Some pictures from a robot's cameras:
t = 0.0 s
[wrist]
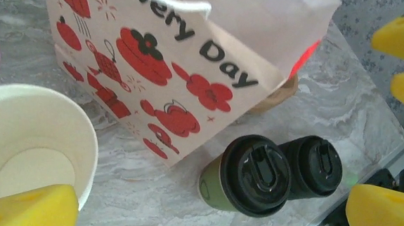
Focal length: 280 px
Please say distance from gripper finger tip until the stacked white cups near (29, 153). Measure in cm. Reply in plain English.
Measured from the fingertips, the stacked white cups near (29, 153) are 21.6 centimeters away.

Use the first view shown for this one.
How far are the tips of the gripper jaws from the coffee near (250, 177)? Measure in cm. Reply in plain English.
The coffee near (250, 177) lies roughly 20.4 centimeters from the fingertips.

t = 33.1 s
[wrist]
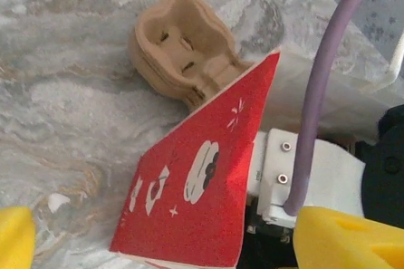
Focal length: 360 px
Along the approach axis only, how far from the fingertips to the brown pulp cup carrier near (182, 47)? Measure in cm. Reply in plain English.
Depth-wise, along the approach, the brown pulp cup carrier near (182, 47) lies in front of the fingers by 35.2 centimeters.

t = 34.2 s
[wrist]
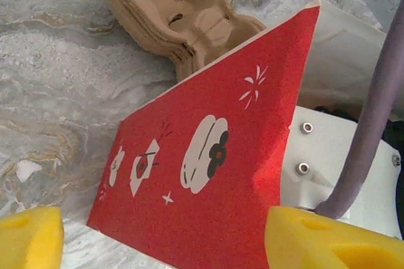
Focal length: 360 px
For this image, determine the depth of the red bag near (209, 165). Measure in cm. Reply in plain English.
The z-distance from the camera to the red bag near (209, 165) is 15.3 centimeters.

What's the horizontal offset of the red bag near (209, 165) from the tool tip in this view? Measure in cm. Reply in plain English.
Compared with the fingertips, the red bag near (209, 165) sits off to the side by 2.0 centimeters right.

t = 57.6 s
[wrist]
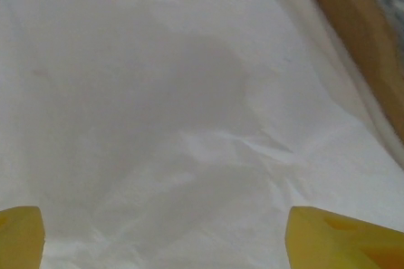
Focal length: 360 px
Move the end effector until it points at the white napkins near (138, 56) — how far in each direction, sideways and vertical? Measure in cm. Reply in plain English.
The alignment correction needed for the white napkins near (138, 56) in the end effector's frame is 0.9 centimeters left and 3.1 centimeters up.

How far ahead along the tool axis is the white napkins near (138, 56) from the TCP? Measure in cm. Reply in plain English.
Measured along the approach axis, the fingertips are short of the white napkins near (138, 56) by 4.3 centimeters.

